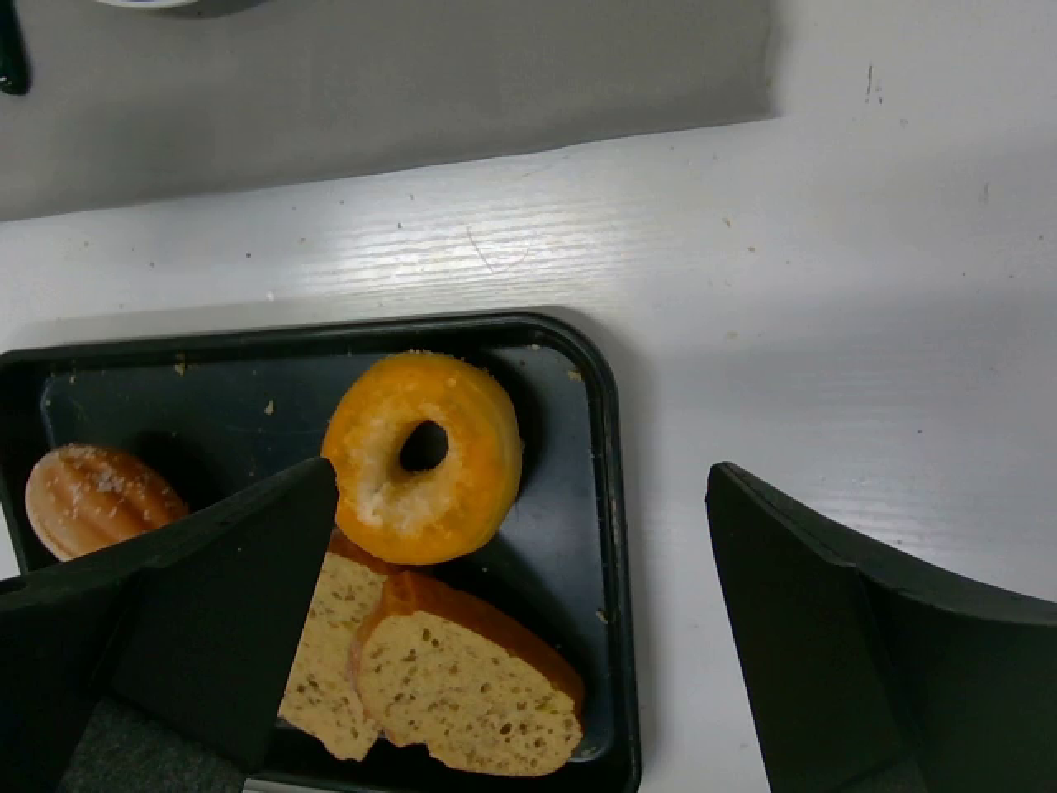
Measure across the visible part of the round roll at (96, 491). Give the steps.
Real span ≈ 6.2 cm
Endpoints: (28, 518), (152, 471)
Span in the image = √((152 - 28)² + (518 - 471)²) = 133 px
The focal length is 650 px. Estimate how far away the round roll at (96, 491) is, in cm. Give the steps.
Distance = focal length · real span / span in the image = 650 · 6.2 / 133 = 30.3 cm
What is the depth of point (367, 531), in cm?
27.7
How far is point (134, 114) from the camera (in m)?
0.293
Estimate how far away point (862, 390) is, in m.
0.248
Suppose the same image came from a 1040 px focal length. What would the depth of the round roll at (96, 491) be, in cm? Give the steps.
Distance = focal length · real span / span in the image = 1040 · 6.2 / 133 = 48.5 cm
